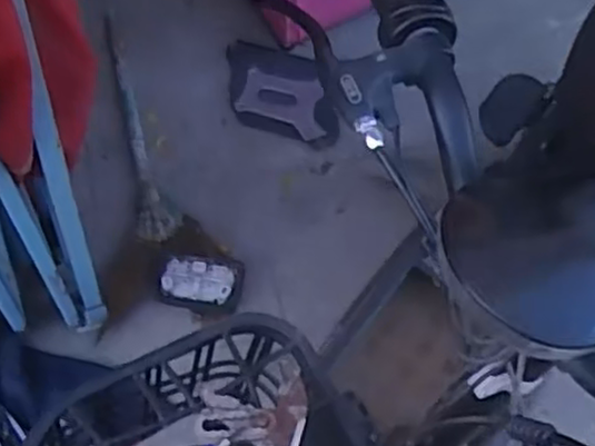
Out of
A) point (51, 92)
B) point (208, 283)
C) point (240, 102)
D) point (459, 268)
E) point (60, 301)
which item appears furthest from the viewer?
point (240, 102)

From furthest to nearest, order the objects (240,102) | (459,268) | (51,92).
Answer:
1. (240,102)
2. (51,92)
3. (459,268)

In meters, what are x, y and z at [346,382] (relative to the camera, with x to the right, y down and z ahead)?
(0.072, 0.240, 1.220)

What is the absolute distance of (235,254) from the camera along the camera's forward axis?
154.8 cm

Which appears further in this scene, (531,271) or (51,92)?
(51,92)

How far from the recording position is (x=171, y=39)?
1.819 meters

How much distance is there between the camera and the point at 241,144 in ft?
5.571

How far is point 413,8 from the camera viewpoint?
54.0cm

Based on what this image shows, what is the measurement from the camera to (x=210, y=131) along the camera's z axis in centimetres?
171.2

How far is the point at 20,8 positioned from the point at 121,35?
109.3 cm

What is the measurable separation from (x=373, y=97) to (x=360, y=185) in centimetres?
115.6

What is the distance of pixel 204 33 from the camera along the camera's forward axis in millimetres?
1831

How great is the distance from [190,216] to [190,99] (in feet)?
1.057

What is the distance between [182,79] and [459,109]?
1.345 metres

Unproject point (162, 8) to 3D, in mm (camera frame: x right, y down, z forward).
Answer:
(-321, -514, 1873)

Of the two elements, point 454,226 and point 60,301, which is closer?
point 454,226

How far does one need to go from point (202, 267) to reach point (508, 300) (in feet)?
3.660

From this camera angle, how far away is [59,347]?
140.8cm

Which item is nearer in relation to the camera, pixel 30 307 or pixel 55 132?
pixel 55 132

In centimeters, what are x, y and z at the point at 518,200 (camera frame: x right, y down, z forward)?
(11.7, -1.2, 44.3)

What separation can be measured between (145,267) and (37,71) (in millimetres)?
701

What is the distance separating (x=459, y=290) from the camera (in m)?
0.426

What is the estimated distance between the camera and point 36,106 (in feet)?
2.895
